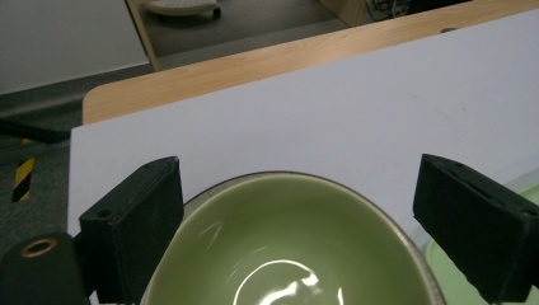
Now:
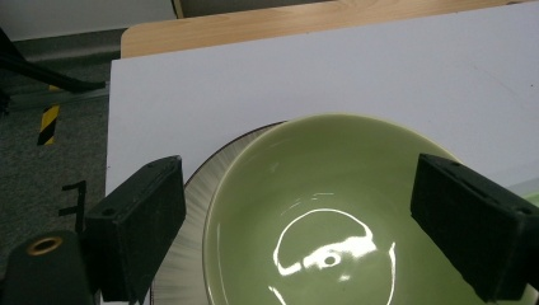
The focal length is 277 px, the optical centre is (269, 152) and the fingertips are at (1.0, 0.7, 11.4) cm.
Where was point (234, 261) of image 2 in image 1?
out of view
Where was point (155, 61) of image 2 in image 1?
[114, 124]
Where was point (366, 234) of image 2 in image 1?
[315, 280]
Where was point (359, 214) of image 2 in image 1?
[307, 260]
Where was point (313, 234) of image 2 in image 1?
[266, 284]
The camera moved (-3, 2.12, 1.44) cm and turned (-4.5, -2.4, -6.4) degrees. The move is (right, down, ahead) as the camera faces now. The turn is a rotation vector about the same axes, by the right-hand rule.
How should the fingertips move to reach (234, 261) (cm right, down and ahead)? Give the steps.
In image 1: out of view, so can't triangulate
Depth ≈ 13.9 cm
Right of the camera = (x - centre x) * depth / focal length = (234 - 269) * 13.9 / 277 = -1.8 cm
Down from the camera = (y - centre y) * depth / focal length = (261 - 152) * 13.9 / 277 = 5.5 cm
From the fingertips = (right, down, depth) - fingertips = (-1.8, 5.5, 13.9) - (1.0, 0.7, 11.4) = (-2.8, 4.8, 2.5) cm
Between the fingers? no
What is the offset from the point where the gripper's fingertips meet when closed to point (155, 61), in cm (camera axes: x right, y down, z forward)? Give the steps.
In image 1: (114, 124)
Lens distortion: small
Without the rotation = (114, 124) rotated by (4.5, 2.4, 6.4) degrees = (132, 86)
Shift in y = 86 - 61 = 25 px
Pixels from centre = 86 - 152 = -66 px
Depth = (focal length * move down - pixels from centre * move ahead) / shift = (277 * 2.12 - (-66) * 1.44) / 25 = (587.24 - (-95.04)) / 25 = 682.28 / 25 = 27.3 cm
Right of the camera = (x - centre x) * depth / focal length = (155 - 269) * 27.3 / 277 = -11.2 cm
Down from the camera = (y - centre y) * depth / focal length = (61 - 152) * 27.3 / 277 = -9.0 cm
From the fingertips = (right, down, depth) - fingertips = (-11.2, -9.0, 27.3) - (1.0, 0.7, 11.4) = (-12.2, -9.7, 15.9) cm
Between the fingers? no
